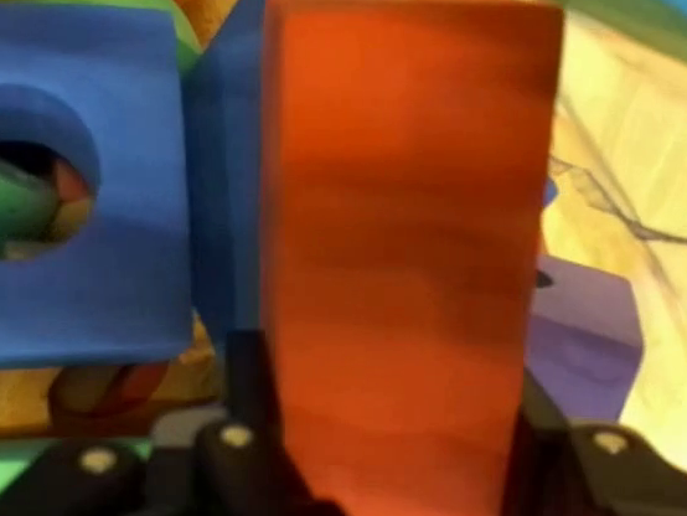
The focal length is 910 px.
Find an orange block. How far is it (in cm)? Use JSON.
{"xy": [412, 71], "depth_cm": 12.4}
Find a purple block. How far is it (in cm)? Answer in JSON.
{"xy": [583, 391], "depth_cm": 21.8}
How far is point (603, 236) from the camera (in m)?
0.387
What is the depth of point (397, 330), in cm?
13.6
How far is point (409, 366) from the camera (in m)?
0.138
